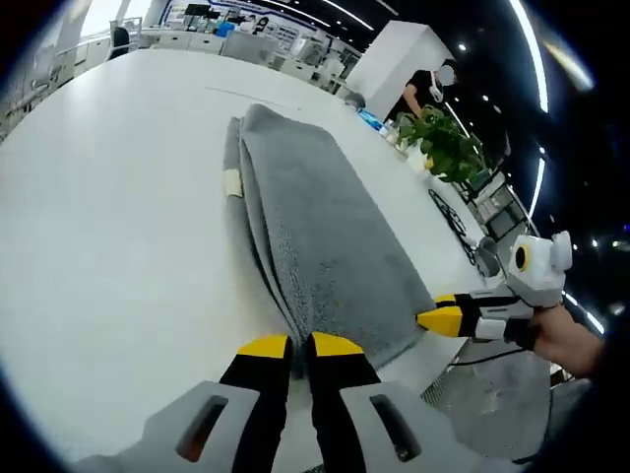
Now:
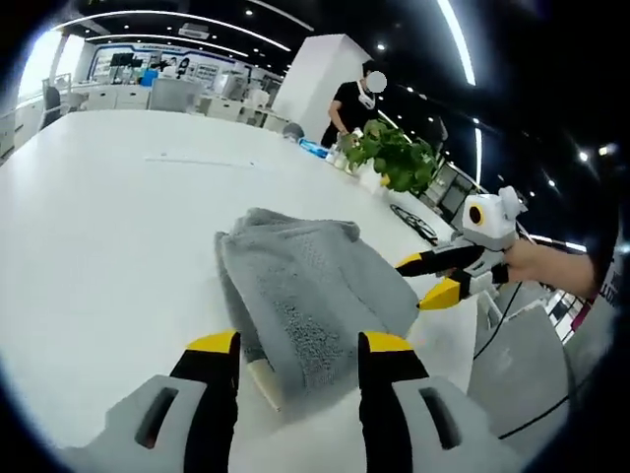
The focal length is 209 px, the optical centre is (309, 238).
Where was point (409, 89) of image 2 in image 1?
[485, 97]
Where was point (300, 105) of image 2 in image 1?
[374, 84]
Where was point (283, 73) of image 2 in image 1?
[364, 50]
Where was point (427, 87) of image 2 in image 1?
[502, 100]
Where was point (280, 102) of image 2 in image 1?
[354, 77]
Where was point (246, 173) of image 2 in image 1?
[293, 114]
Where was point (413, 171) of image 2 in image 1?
[458, 161]
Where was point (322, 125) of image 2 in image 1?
[389, 104]
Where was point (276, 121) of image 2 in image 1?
[347, 93]
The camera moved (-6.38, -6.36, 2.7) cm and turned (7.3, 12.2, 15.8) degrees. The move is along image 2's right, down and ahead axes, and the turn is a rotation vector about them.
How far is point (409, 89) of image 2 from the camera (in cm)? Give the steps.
Match in image 1: (485, 97)
Lens distortion: too large to triangulate
Depth by eye ~ 328.4 cm
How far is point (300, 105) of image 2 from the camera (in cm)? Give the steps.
Match in image 1: (374, 84)
Lens distortion: too large to triangulate
Depth by eye ~ 266.3 cm
